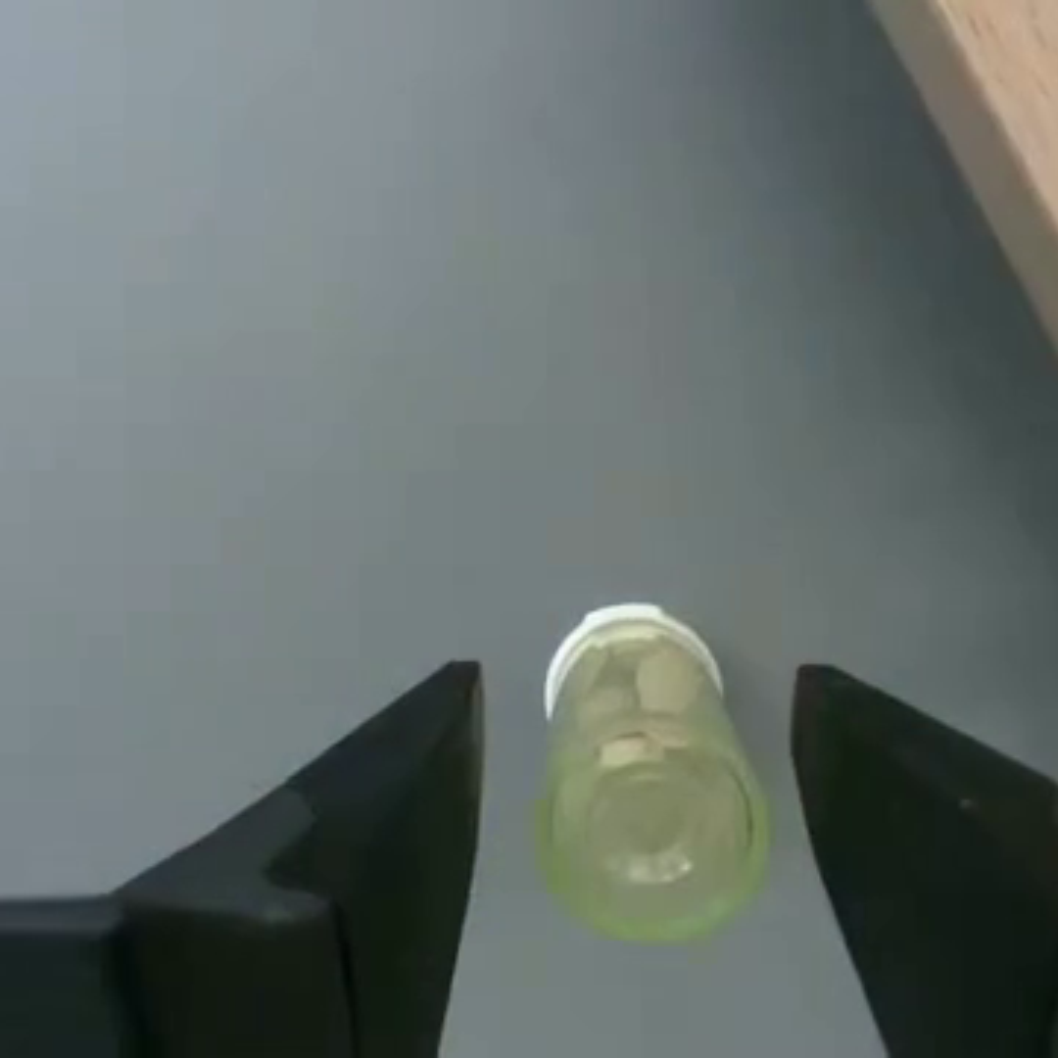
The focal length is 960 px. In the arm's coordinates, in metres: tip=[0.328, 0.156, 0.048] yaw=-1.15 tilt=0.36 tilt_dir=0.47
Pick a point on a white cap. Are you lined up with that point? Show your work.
White cap: pixel (636, 612)
Spot straight below the gripper: (628, 669)
Error right in the image ≈ 0.001 m
Error up in the image ≈ 0.008 m
Image right, in the arm's axes = (cos(yaw), sin(yaw)) = (cos(-1.15), sin(-1.15)) = (0.408, -0.913)
Image up, in the arm's axes = (-sin(yaw), cos(yaw)) = (0.913, 0.408)
Move = error right × image right + error up × image up = 0.001 × (0.408, -0.913) + 0.008 × (0.913, 0.408) = (0.008, 0.002) m
New position = tip + move = (0.328, 0.156) + (0.008, 0.002) = (0.336, 0.158) m
Length of the move = √(0.008² + 0.002²) = 0.008 m
Lined up (within 0.02 m)? 0.008 < 0.02, so yes
